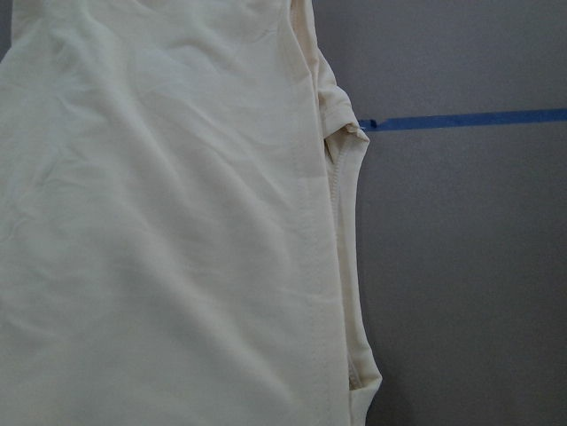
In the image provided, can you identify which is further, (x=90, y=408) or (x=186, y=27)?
(x=186, y=27)

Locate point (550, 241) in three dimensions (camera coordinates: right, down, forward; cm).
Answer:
(15.6, 1.8, 23.9)

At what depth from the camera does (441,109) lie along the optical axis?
287mm

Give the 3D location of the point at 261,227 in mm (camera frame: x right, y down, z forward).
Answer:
(-14, 10, 257)

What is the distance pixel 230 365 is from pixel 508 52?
290 mm

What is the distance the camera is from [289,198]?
26.6 cm

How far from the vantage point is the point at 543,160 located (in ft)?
0.860

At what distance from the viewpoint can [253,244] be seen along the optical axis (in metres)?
0.252

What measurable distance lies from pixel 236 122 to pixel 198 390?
0.179 metres

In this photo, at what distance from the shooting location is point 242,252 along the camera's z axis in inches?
9.86

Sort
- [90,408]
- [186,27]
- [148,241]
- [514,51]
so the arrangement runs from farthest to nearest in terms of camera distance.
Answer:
[186,27], [514,51], [148,241], [90,408]

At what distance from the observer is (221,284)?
24.2cm

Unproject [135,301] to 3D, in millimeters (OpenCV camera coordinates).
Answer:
(-85, 51, 235)

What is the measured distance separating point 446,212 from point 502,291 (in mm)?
55

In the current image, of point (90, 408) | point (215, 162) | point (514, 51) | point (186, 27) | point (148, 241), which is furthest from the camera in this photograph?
point (186, 27)

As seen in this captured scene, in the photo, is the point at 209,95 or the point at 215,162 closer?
the point at 215,162

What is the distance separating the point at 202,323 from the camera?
0.755 feet

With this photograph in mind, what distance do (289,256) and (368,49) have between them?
180mm

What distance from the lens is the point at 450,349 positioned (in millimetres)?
221

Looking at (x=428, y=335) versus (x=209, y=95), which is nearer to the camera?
(x=428, y=335)

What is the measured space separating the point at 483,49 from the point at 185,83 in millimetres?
226

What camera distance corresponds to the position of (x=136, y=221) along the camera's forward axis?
0.842 feet

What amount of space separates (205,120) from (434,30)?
0.190 metres
